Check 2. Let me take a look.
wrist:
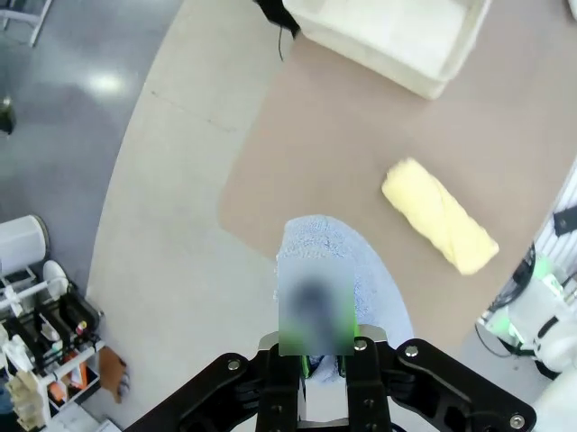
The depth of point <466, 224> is 1.6 ft.
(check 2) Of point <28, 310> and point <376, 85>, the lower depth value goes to point <376, 85>.
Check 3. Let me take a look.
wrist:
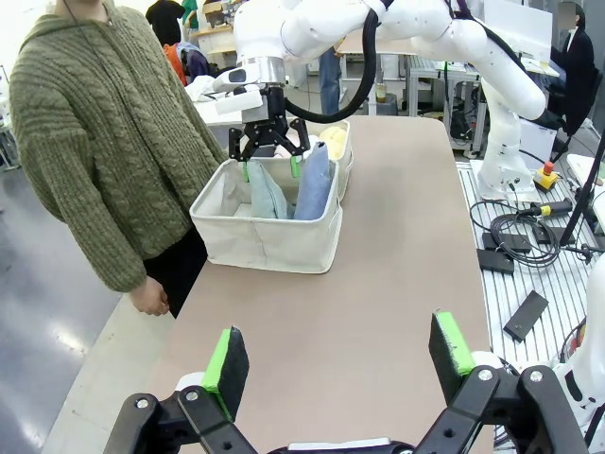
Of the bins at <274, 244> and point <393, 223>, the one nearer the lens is the bins at <274, 244>.
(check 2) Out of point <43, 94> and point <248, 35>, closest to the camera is point <248, 35>.
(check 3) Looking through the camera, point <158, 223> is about 2.2 ft away.
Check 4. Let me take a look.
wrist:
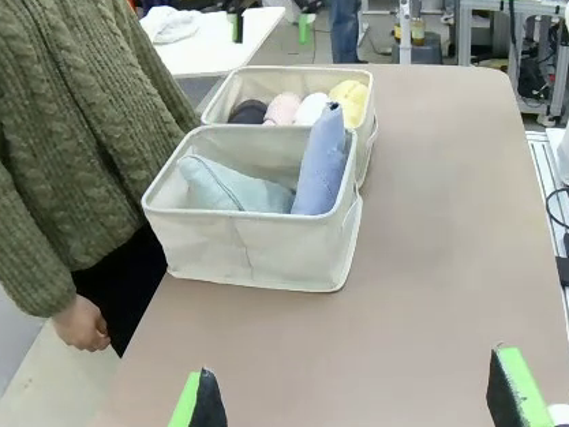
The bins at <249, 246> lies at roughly 2.2 ft from the camera.
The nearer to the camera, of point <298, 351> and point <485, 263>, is point <298, 351>.
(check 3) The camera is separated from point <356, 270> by 2.4 ft.
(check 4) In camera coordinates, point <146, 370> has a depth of 2.0 ft.
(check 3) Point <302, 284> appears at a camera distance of 2.3 ft.
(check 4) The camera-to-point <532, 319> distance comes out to 2.1 ft.
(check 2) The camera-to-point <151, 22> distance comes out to 4.9 ft.
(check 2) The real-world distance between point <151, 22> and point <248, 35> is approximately 2.0 ft.
